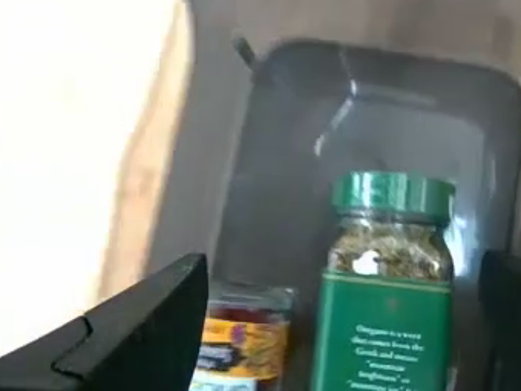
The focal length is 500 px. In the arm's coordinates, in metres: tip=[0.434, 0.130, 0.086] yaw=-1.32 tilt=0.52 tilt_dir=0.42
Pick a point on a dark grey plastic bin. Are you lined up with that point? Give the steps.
Dark grey plastic bin: pixel (419, 75)
Going straight down, the gripper lands at: (348, 271)
Error right in the image ≈ 0.032 m
Error up in the image ≈ 0.083 m
Image right, in the arm's axes = (cos(yaw), sin(yaw)) = (cos(-1.32), sin(-1.32)) = (0.248, -0.969)
Image up, in the arm's axes = (-sin(yaw), cos(yaw)) = (0.969, 0.248)
Move = error right × image right + error up × image up = 0.032 × (0.248, -0.969) + 0.083 × (0.969, 0.248) = (0.088, -0.010) m
Target = tip + move = (0.434, 0.130) + (0.088, -0.010) = (0.522, 0.120) m
Length of the move = √(0.088² + (-0.010)²) = 0.089 m
Lined up (within 0.02 m)? 0.089 ≥ 0.02, so no
